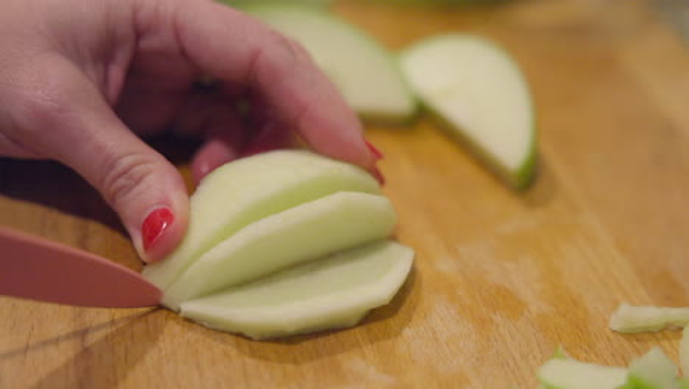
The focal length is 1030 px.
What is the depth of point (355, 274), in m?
0.27
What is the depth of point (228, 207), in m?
0.26
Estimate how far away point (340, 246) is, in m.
0.27
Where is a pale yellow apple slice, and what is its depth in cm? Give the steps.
Position in the image: (255, 201)
Endpoints: (143, 271), (352, 165)
Span in pixels = √((352 - 143)² + (271 - 165)²) = 234 px
Physical span ≈ 6.0 cm
Distance from the camera = focal length · physical span / span in pixels = 1030 · 6.0 / 234 = 26.4 cm
